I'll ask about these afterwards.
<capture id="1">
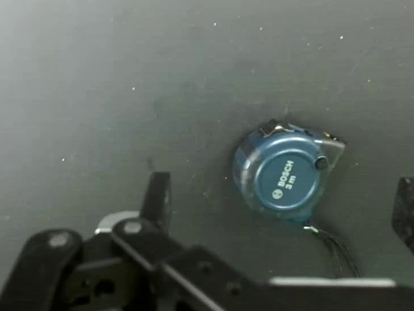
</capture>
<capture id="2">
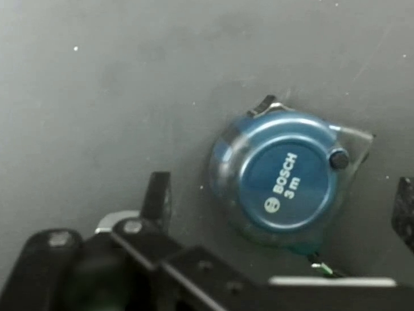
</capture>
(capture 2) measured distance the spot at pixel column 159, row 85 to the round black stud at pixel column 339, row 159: 8.8 cm
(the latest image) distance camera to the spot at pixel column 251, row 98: 20.1 cm
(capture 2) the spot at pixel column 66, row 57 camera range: 19.1 cm
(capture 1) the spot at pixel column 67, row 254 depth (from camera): 10.3 cm
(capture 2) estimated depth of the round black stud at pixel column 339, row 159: 17.2 cm
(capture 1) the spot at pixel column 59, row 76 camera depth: 25.9 cm
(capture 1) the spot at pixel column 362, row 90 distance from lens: 28.1 cm
